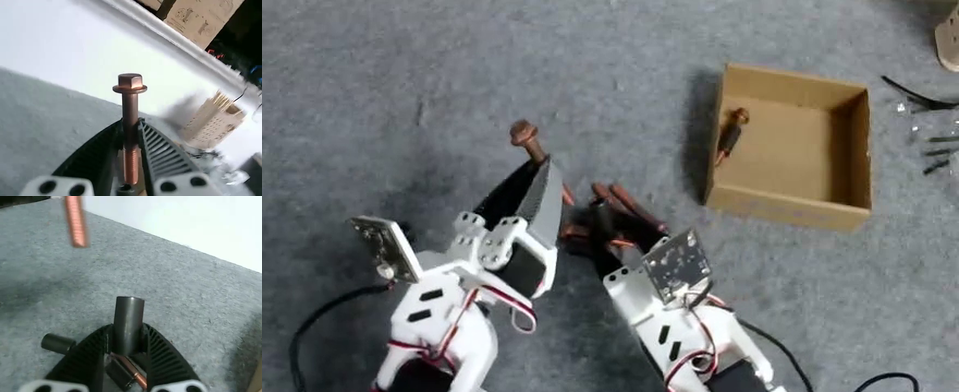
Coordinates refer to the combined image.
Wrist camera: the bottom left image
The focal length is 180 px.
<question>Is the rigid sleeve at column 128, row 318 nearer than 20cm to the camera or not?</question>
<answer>yes</answer>
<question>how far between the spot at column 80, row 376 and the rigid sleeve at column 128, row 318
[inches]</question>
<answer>about 2.0in</answer>
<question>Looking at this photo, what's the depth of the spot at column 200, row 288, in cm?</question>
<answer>about 32.7cm</answer>
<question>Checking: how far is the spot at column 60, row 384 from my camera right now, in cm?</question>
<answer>about 7.0cm</answer>
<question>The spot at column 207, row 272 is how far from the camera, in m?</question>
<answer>about 0.369m</answer>
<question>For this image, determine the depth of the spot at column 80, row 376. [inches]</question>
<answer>about 3.1in</answer>
